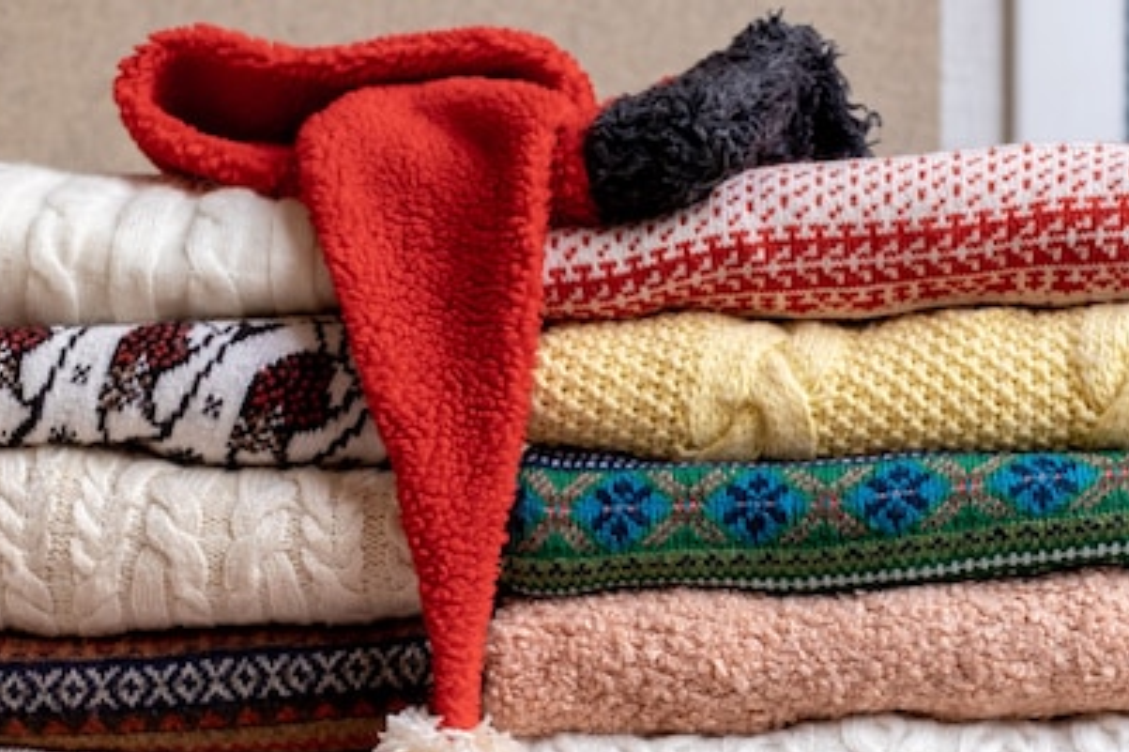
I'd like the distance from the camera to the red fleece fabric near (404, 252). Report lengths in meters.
0.982 m

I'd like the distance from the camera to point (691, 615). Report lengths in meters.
0.949 m

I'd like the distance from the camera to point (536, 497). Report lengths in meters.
0.960 m

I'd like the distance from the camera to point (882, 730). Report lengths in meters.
0.948 m

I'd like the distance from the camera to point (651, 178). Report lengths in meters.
0.961 m

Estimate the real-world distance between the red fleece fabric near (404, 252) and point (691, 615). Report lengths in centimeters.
15.2 cm

